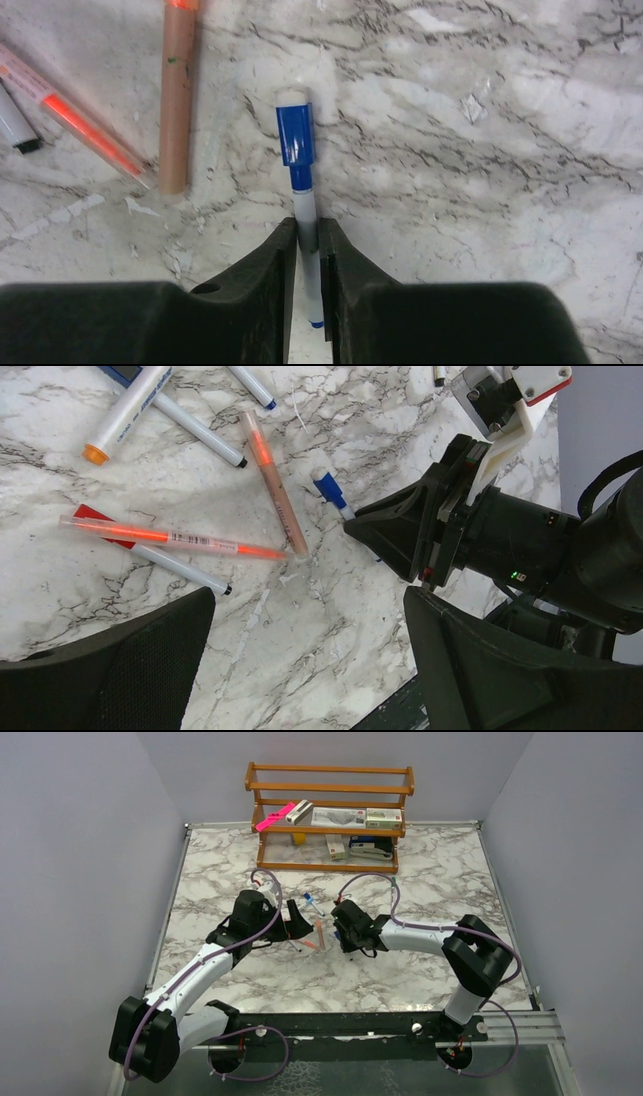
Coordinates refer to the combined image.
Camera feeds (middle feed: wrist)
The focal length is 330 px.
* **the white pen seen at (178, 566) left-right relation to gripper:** Left
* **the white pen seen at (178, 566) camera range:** 217 millimeters
